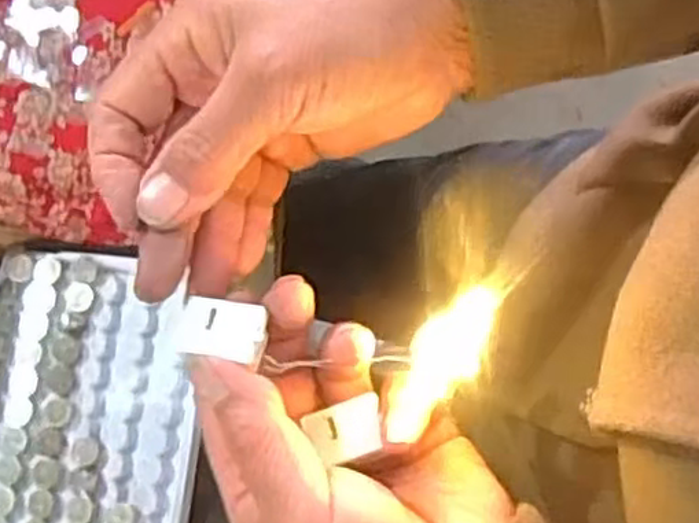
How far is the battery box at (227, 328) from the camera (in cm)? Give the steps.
Edges: (176, 326), (266, 343)
Real size ~ 2.8 cm
Size in pixels = sqrt((266 - 176)**2 + (343 - 326)**2) = 92 px
Focal length ~ 870 px
Distance from the camera = focal length * real size / size in pixels = 870 * 2.8 / 92 = 26.5 cm
